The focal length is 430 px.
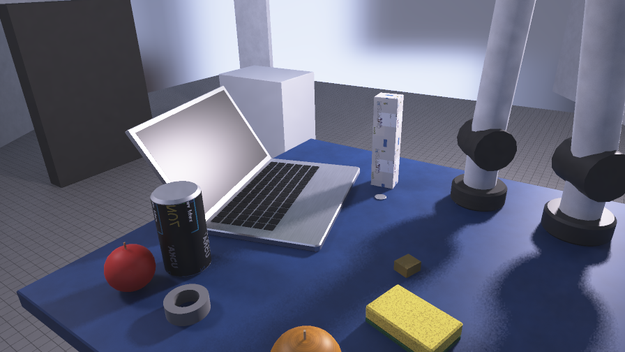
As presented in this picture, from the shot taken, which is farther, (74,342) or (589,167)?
(589,167)

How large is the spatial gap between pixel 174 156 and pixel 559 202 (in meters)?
0.637

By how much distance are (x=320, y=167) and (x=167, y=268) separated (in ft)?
1.327

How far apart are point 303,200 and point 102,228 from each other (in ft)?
6.967

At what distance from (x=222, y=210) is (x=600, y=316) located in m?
0.563

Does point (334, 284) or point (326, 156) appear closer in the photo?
point (334, 284)

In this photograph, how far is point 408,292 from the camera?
0.523 meters

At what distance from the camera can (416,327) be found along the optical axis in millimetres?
470

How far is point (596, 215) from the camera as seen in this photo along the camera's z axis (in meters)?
0.641

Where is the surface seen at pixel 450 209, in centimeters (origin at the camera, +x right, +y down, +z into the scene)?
(24.3, 6.0, 75.4)

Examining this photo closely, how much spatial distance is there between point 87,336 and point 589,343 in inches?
22.57

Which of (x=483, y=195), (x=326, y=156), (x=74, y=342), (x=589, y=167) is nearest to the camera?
(x=74, y=342)

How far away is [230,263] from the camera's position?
0.626m

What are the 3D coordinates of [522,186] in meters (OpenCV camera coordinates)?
(0.407, 0.021, 0.828)

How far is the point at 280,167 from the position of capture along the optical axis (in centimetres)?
90.8

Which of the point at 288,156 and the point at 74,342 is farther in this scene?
the point at 288,156

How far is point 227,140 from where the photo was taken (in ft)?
2.803

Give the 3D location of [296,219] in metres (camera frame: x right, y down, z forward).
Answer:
(-0.027, 0.073, 0.713)

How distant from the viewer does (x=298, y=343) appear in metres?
0.399

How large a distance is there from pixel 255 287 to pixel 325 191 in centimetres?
27.6

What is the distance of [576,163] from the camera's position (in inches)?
24.41

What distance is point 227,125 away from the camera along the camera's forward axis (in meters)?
0.877

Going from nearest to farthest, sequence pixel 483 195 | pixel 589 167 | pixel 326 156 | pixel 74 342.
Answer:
1. pixel 74 342
2. pixel 589 167
3. pixel 483 195
4. pixel 326 156
